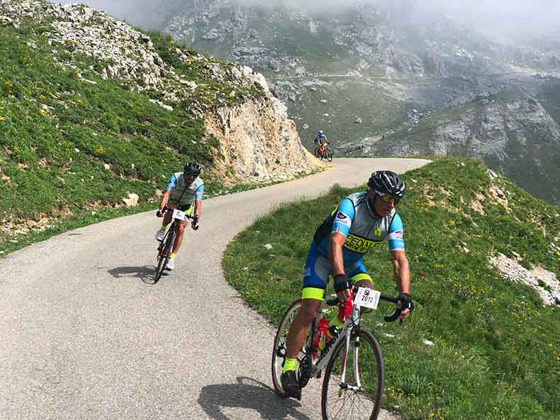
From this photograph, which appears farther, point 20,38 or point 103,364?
point 20,38

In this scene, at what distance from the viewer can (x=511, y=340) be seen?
12.7m

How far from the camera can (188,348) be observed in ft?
22.9

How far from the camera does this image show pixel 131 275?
35.3 feet

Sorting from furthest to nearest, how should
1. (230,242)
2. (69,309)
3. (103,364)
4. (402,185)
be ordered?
(230,242)
(69,309)
(103,364)
(402,185)

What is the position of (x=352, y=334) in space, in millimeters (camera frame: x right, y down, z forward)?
(781, 1341, 4879)

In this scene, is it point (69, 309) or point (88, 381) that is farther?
point (69, 309)

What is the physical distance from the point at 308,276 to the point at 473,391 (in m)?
2.92

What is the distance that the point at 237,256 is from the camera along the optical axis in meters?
13.3

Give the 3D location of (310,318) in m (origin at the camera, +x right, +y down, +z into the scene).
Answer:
(0.35, 1.25, 5.24)

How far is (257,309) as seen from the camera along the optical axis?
914 cm

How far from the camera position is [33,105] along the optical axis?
21562 millimetres

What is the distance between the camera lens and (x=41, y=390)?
17.8 ft

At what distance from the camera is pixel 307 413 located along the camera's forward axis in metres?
5.37

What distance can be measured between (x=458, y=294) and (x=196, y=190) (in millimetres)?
8973

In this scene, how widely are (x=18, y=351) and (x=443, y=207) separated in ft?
69.5

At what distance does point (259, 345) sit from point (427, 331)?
4.26 meters

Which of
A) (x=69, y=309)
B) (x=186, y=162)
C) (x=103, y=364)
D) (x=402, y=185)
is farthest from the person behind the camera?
(x=186, y=162)

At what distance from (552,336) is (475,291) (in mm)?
2697

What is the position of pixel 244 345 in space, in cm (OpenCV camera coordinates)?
(-58, 218, 732)

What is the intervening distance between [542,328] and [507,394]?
33.4 ft

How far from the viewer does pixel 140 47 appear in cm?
3406

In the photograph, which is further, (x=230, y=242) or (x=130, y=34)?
(x=130, y=34)
